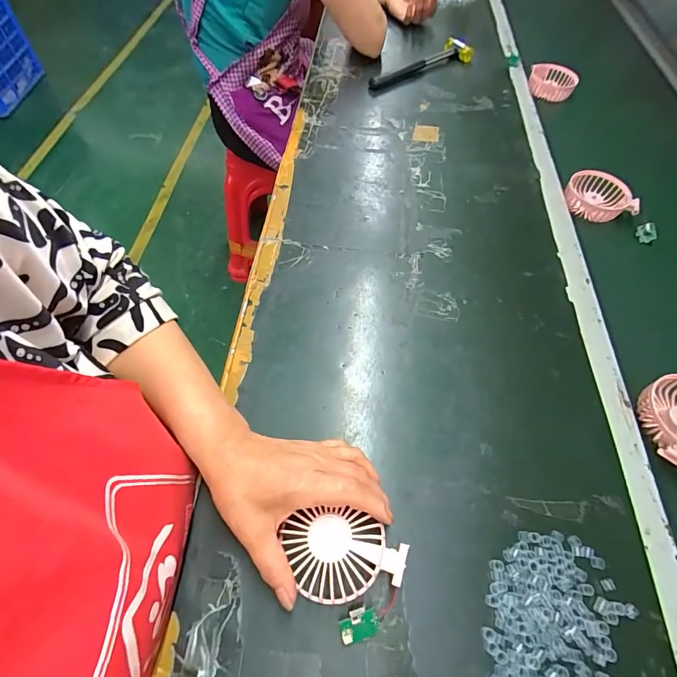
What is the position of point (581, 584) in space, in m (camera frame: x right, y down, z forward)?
(0.199, 0.202, 0.307)

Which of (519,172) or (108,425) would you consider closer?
(108,425)

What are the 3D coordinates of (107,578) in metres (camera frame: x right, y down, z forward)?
(-0.134, 0.139, 0.216)

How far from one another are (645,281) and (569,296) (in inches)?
9.84

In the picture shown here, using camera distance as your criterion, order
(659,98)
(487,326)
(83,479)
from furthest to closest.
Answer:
1. (659,98)
2. (487,326)
3. (83,479)

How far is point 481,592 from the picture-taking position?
30.7 cm

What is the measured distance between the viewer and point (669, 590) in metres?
0.312

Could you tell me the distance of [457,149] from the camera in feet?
1.969

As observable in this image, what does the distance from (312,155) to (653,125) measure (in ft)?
4.327

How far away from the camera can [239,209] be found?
1104mm

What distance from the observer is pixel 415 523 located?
13.15 inches

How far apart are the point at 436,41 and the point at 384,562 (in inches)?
38.20

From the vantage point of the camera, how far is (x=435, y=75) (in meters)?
0.703

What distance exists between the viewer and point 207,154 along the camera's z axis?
1.762m

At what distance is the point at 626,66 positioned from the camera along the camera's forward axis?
3.712 feet

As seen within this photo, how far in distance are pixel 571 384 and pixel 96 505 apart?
1.418ft

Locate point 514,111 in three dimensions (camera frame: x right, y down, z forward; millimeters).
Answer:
(314, -407, 669)

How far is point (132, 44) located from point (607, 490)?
101.26 inches

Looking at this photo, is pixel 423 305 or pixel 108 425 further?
pixel 423 305

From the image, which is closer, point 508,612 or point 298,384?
point 508,612

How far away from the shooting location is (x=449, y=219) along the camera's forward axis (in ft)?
1.724

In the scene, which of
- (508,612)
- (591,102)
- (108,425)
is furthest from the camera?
(591,102)

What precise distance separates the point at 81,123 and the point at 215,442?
2.031m
